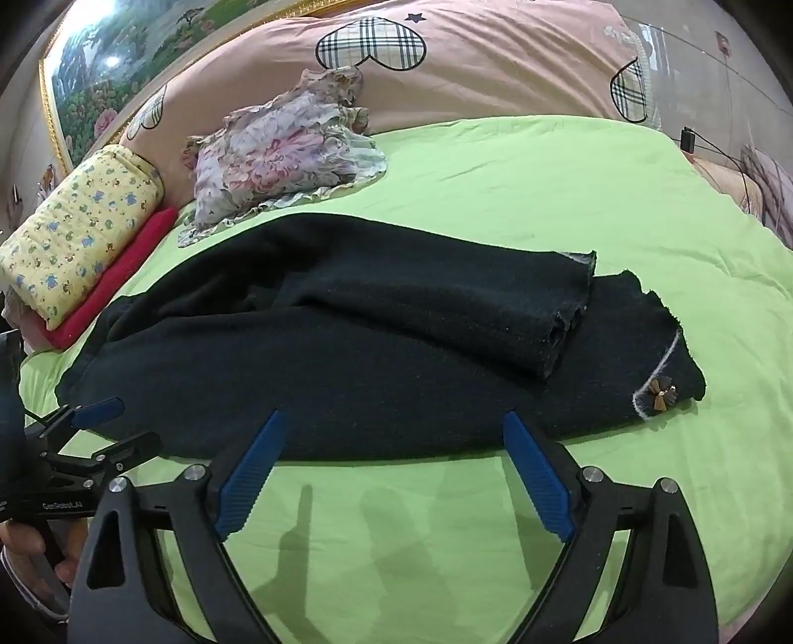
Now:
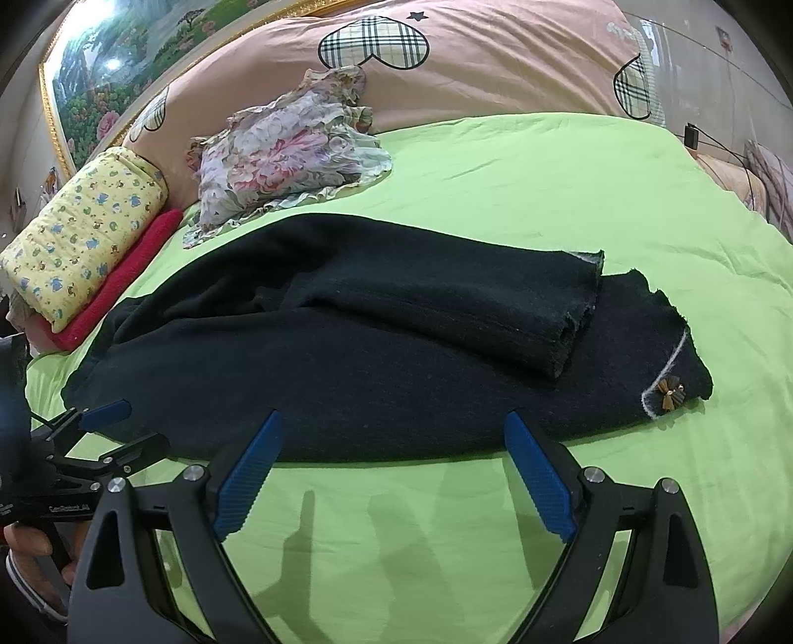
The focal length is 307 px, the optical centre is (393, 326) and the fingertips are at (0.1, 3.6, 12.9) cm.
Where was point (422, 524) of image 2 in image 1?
[419, 524]
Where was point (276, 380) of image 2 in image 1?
[268, 379]
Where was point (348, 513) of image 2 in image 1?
[338, 512]
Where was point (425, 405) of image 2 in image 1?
[416, 405]
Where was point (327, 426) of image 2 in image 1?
[317, 426]
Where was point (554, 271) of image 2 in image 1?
[546, 272]
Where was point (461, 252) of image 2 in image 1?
[453, 253]
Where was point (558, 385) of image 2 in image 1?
[548, 385]
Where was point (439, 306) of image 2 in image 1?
[431, 307]
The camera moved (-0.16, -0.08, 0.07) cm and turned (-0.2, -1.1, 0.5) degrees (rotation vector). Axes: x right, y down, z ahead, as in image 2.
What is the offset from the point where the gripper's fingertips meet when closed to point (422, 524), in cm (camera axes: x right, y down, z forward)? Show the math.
Same point in image 1: (419, 524)
Lens distortion: too large to triangulate
Depth ~ 11.0 cm
Right of the camera ~ 1.2 cm
Down from the camera ~ 8.4 cm
Offset = (right, down, depth) - fingertips = (1.2, 8.4, 11.0) - (0.1, 3.6, 12.9) = (1.1, 4.8, -1.9) cm
Would closing now pinch that exact spot? no
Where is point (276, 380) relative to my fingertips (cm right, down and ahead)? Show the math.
Same point in image 1: (268, 379)
Lens distortion: small
Corrected for the turn = (268, 379) rotated by (0.2, 1.1, -0.5) degrees = (275, 379)
Parallax in x = 275 - 276 = -1 px, too small to triangulate
Depth ~ 19.7 cm
Right of the camera ~ -8.0 cm
Down from the camera ~ 3.7 cm
Offset = (right, down, depth) - fingertips = (-8.0, 3.7, 19.7) - (0.1, 3.6, 12.9) = (-8.1, 0.1, 6.8) cm
Would closing now pinch that exact spot? no
